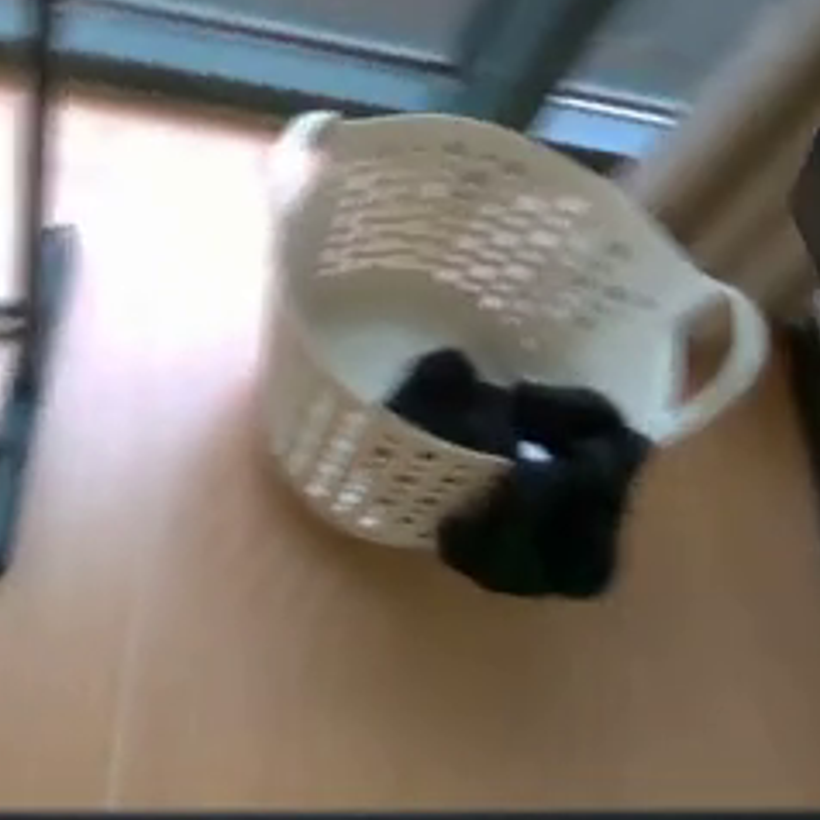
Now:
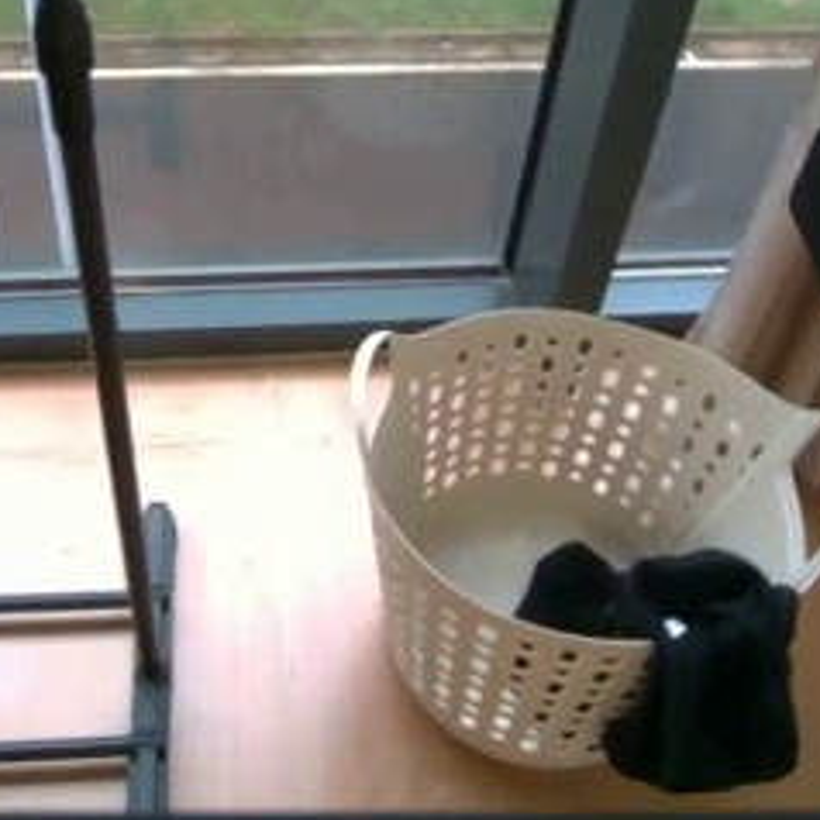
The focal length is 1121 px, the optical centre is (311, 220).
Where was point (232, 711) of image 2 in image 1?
[94, 437]
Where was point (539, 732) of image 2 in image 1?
[380, 512]
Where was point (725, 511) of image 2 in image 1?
[604, 351]
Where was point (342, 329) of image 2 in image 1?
[281, 94]
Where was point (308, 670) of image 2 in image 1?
[175, 413]
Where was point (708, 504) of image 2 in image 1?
[590, 341]
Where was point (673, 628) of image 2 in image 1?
[530, 452]
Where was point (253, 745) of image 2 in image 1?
[108, 474]
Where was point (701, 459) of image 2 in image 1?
[594, 299]
